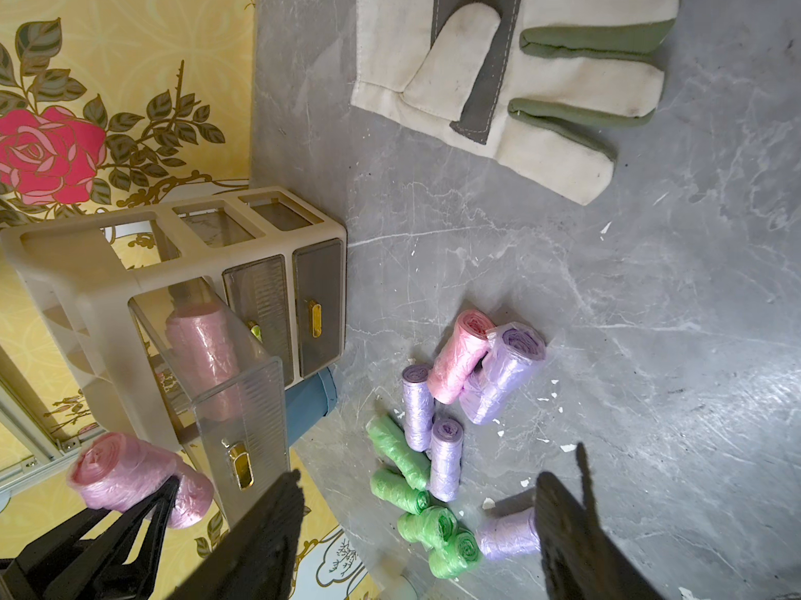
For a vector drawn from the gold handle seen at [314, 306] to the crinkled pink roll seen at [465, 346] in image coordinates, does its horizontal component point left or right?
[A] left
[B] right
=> B
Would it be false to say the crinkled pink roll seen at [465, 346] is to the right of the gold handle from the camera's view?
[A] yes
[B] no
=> B
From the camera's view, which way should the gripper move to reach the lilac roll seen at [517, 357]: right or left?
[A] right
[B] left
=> A
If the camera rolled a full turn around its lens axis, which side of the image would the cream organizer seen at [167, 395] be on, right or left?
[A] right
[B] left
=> B
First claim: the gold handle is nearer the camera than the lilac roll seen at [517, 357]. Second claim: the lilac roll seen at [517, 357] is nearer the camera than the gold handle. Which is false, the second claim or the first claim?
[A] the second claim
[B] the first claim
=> B
